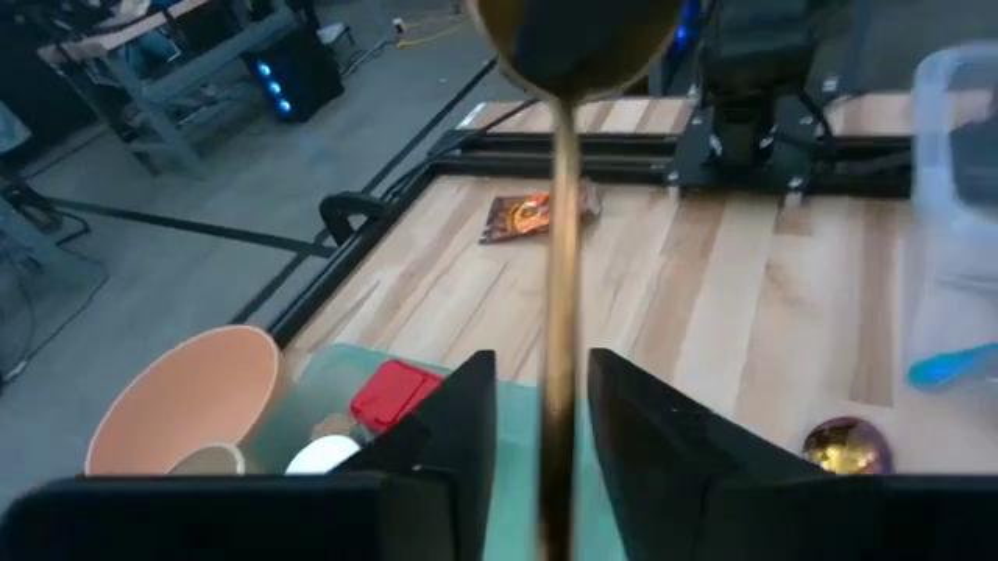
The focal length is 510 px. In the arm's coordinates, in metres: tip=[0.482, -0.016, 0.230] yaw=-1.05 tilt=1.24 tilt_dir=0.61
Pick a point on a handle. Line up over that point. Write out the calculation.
Handle: at (557, 328)
Spot straight below the gripper: (548, 373)
Gap right in the picture ≈ 0.004 m
Gap up in the picture ≈ -0.002 m
Picture right, in the arm's axes = (cos(yaw), sin(yaw)) = (cos(-1.05), sin(-1.05)) = (0.498, -0.867)
Picture up, in the arm's axes = (-sin(yaw), cos(yaw)) = (0.867, 0.498)
Move = gap right · picture right + gap up · picture up = 0.004 · (0.498, -0.867) + (-0.002) · (0.867, 0.498) = (0.000, -0.004) m
New position = tip + move = (0.482, -0.016) + (0.000, -0.004) = (0.482, -0.020) m
Length of the move = √(0.000² + (-0.004)²) = 0.004 m
Lined up before moving (within 0.02 m)? 0.004 < 0.02, so yes
